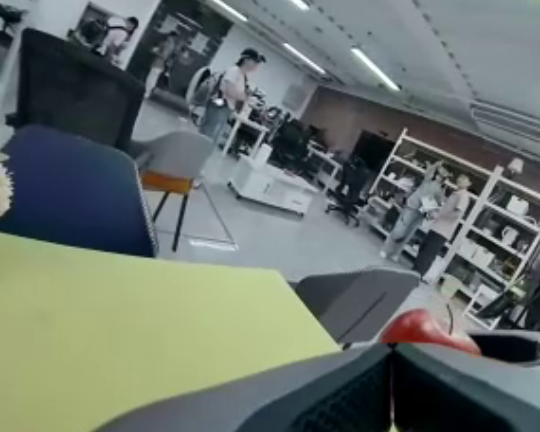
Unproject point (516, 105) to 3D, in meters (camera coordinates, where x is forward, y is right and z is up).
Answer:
(2.776, 3.271, 1.599)

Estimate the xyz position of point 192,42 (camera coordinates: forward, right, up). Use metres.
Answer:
(4.991, -1.587, 3.067)

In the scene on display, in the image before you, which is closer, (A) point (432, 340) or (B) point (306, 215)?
(A) point (432, 340)

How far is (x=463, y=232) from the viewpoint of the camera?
3.43m

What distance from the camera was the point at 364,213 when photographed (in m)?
4.55

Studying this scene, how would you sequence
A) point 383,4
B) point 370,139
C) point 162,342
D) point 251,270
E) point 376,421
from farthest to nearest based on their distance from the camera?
point 370,139, point 383,4, point 251,270, point 162,342, point 376,421

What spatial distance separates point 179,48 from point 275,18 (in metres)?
1.82

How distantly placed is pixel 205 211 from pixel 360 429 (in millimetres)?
2807

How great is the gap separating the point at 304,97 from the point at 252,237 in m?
3.21

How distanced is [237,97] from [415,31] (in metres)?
2.23

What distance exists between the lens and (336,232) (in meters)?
3.89

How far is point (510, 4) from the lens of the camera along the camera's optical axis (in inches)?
58.08

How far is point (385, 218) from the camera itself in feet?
14.07

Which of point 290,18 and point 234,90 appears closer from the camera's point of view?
point 234,90

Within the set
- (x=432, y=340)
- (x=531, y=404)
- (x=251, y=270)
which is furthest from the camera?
(x=251, y=270)

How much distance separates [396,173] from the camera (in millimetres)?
4198

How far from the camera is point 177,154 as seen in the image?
5.082ft

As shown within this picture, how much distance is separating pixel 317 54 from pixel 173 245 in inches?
171.80

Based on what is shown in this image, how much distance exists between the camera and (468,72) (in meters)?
2.96

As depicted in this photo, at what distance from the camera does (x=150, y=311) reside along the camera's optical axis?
1.318 ft

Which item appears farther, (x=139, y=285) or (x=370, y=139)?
(x=370, y=139)

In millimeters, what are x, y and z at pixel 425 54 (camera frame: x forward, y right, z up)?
(3186, 1979, 2293)

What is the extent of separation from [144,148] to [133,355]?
127.2 centimetres
